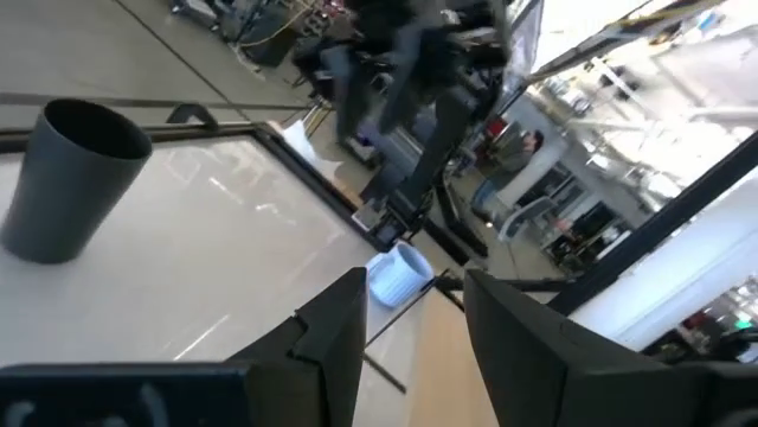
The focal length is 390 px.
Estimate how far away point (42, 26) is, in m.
2.120
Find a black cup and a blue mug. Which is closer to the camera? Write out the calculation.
Black cup: pixel (71, 178), depth ≈ 29.0 cm
Blue mug: pixel (399, 275), depth ≈ 63.6 cm
Compare the depths: 29.0 < 63.6
Closer: black cup
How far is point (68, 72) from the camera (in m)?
1.977
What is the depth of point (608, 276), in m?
0.693
